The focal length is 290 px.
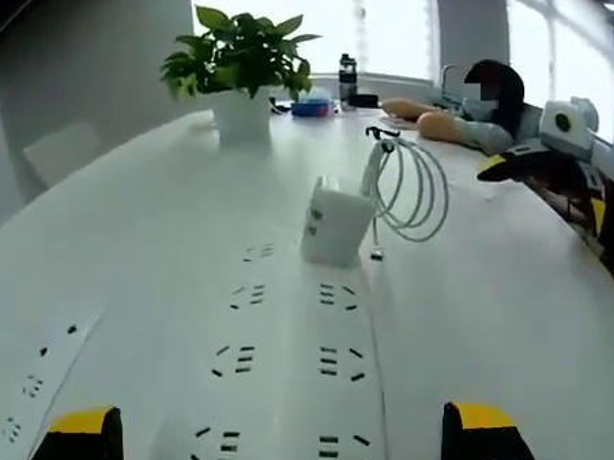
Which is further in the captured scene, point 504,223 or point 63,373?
point 504,223

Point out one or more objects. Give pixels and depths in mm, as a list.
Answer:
- white charger (336, 223): 171 mm
- power strip (283, 396): 105 mm
- potted plant (240, 68): 524 mm

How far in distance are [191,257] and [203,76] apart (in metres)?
0.566

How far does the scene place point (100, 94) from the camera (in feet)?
5.086

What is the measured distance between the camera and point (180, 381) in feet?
0.454

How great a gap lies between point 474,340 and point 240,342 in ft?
0.499

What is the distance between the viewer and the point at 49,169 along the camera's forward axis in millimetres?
715

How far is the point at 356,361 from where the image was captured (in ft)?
0.412

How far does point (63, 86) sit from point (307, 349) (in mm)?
2398

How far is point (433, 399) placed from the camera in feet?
0.421

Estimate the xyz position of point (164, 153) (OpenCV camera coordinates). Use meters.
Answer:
(-0.346, -0.204, 0.639)

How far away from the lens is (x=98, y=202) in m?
0.404

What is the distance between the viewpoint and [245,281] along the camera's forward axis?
17.8cm

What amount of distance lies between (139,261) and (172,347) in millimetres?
123

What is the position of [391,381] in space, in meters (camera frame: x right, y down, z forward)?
(0.050, 0.083, 0.141)

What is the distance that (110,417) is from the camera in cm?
6.7

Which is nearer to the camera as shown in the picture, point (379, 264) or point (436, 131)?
point (379, 264)

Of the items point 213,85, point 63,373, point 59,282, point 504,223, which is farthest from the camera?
point 213,85
